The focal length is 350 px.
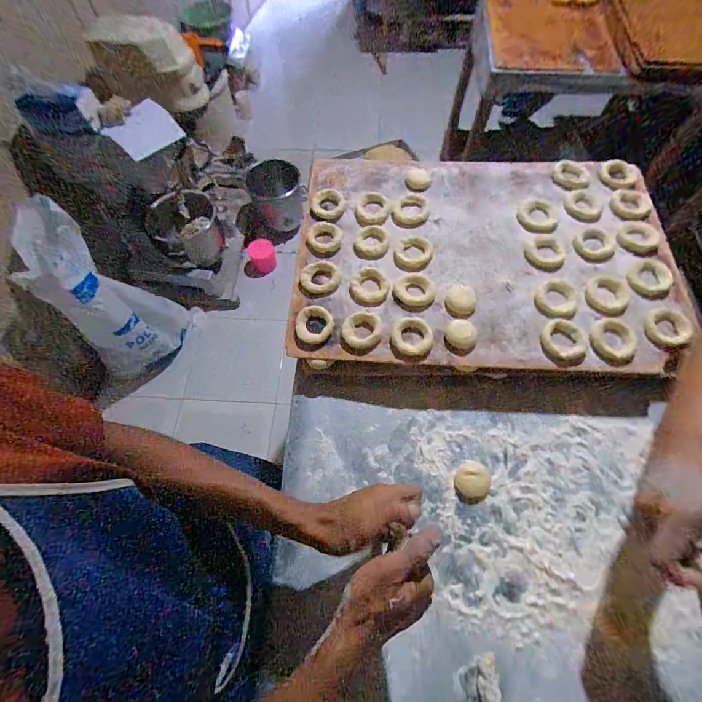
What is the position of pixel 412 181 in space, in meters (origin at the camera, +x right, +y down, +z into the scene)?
(0.113, -0.313, 0.651)

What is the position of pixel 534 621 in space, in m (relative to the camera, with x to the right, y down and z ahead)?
(0.221, 0.326, 0.425)

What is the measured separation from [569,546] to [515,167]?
2.196 ft

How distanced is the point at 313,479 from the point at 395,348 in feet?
0.721

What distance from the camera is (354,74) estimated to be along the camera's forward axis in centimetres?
43.5

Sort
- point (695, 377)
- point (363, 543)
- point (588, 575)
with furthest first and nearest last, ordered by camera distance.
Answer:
point (695, 377)
point (588, 575)
point (363, 543)

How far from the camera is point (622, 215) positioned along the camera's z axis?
0.612 meters

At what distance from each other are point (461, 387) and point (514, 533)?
0.204 metres

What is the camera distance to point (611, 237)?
0.594 m

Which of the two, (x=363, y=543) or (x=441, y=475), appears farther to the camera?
(x=441, y=475)

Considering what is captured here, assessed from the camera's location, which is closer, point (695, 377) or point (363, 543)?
point (363, 543)

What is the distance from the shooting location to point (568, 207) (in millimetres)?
621

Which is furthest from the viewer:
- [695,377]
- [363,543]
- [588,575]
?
[695,377]

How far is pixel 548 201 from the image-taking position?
0.633m

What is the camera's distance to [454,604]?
1.424 ft

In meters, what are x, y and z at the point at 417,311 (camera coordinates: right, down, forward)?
(0.102, -0.061, 0.543)

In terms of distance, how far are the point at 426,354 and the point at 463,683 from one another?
0.389 metres

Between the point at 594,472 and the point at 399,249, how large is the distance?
44.0 cm

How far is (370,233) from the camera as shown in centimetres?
60.5

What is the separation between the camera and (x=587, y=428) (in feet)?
1.710

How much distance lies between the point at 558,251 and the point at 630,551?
444 millimetres

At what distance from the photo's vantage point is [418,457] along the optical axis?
0.511 m
